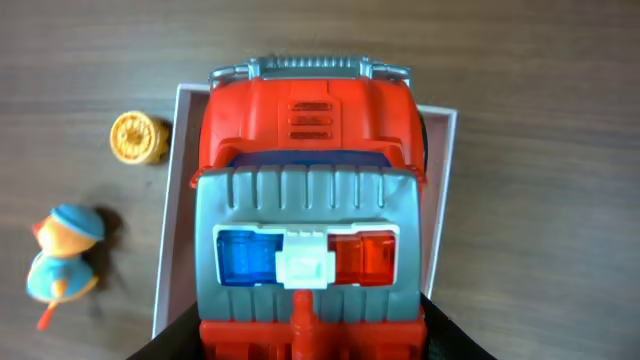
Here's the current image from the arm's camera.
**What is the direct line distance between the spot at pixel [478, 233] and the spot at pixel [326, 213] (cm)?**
~26.7 cm

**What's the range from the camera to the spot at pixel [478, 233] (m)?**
~0.286 m

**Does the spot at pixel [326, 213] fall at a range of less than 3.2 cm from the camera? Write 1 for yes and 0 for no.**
0

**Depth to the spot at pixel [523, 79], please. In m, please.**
~0.278 m

